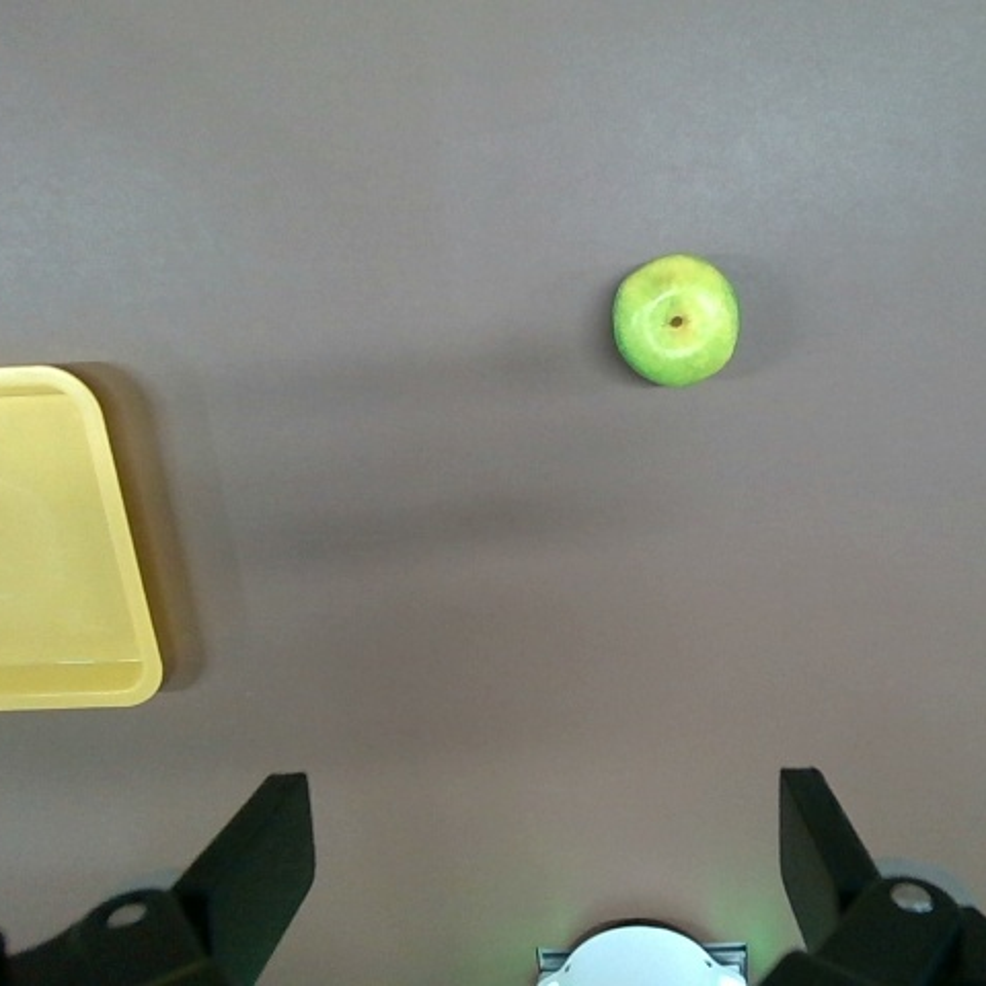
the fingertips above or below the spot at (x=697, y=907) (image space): above
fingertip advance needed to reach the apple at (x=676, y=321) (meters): 0.33
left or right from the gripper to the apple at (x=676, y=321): right
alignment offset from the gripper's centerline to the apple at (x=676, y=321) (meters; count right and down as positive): (0.06, -0.13)
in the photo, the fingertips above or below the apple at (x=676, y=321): below
